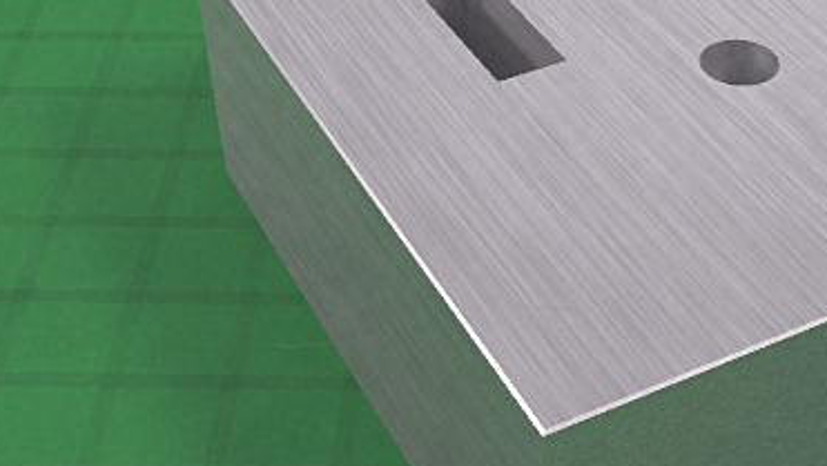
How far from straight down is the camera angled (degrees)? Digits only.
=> 49
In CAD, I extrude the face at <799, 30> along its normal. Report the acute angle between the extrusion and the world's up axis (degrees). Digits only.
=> 0
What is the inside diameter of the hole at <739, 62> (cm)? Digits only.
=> 1.4
